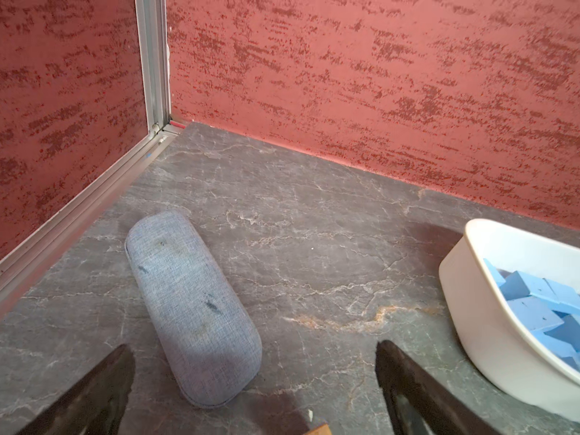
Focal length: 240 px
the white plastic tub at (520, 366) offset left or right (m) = right 0.199
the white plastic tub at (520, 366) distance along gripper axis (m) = 0.053
